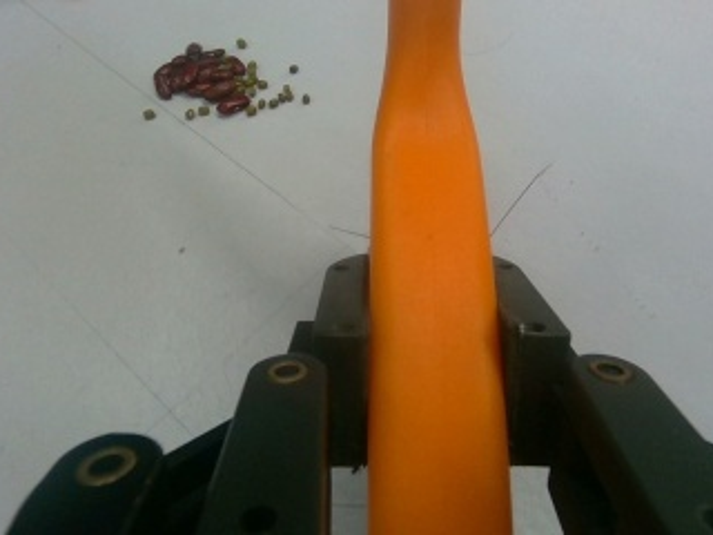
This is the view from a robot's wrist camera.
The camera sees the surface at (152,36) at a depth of 27.7 centimeters.
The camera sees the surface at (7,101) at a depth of 25.1 centimeters.
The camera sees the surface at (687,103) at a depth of 24.9 centimeters.
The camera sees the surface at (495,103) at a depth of 25.0 centimeters.
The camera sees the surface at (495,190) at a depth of 22.0 centimeters.
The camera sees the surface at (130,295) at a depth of 19.5 centimeters.
